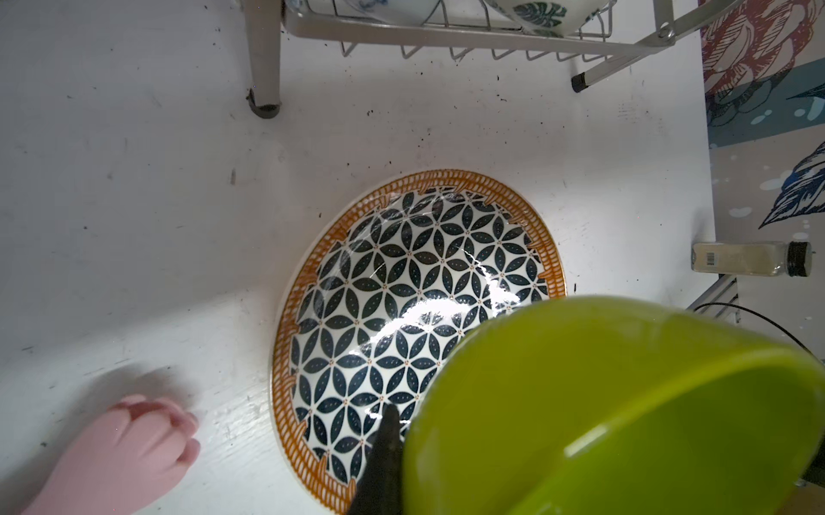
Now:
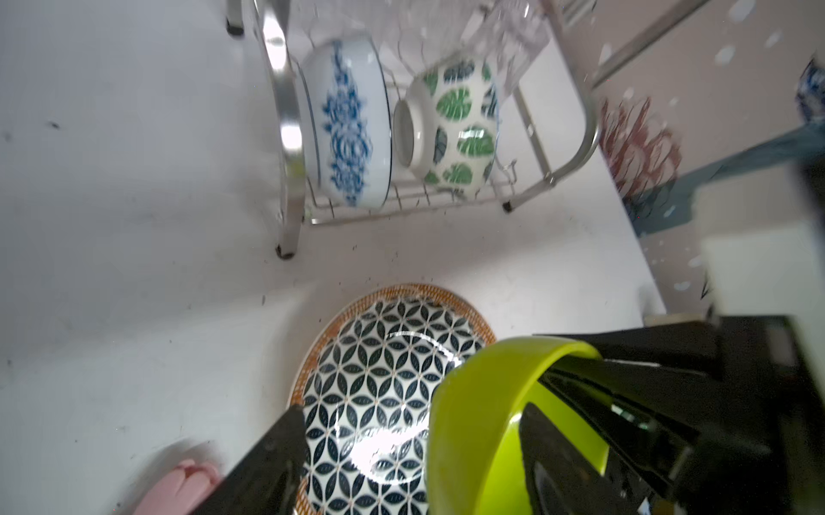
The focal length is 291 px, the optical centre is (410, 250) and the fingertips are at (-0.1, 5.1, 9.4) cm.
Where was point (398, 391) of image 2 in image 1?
[423, 314]
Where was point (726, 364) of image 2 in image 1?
out of view
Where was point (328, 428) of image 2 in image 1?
[334, 357]
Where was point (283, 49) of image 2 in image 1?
out of view
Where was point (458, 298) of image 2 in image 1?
[520, 200]
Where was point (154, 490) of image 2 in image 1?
[86, 434]
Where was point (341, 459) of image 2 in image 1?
[350, 392]
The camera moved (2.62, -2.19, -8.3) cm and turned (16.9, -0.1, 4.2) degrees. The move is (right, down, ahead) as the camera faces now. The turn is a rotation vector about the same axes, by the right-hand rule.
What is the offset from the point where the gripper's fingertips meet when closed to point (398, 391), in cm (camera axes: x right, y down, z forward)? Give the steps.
In image 1: (423, 314)
Lens distortion: small
Corrected for the turn = (423, 314) rotated by (-16.9, 0.1, -4.2) degrees = (434, 412)
Parallax in x = 434 - 398 = 36 px
Pixels from centre = 434 - 410 = 24 px
Depth = (focal length * move right - pixels from centre * move ahead) / parallax = (291 * 2.62 - 24 * (-8.3)) / 36 = (762.42 - (-199.2)) / 36 = 961.62 / 36 = 26.7 cm
Right of the camera ~ -1.2 cm
Down from the camera ~ 12.1 cm
From the fingertips = (right, down, depth) - fingertips = (-1.2, 12.1, 26.7) - (-0.1, 5.1, 9.4) = (-1.1, 7.0, 17.3) cm
Between the fingers? no
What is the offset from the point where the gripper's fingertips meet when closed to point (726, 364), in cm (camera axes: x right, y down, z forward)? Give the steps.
In image 1: out of view, so can't triangulate
Depth by eye ~ 11.2 cm
Right of the camera ~ 12.2 cm
Down from the camera ~ 4.1 cm
From the fingertips = (right, down, depth) - fingertips = (12.2, 4.1, 11.2) - (-0.1, 5.1, 9.4) = (12.3, -1.0, 1.8) cm
Between the fingers? no
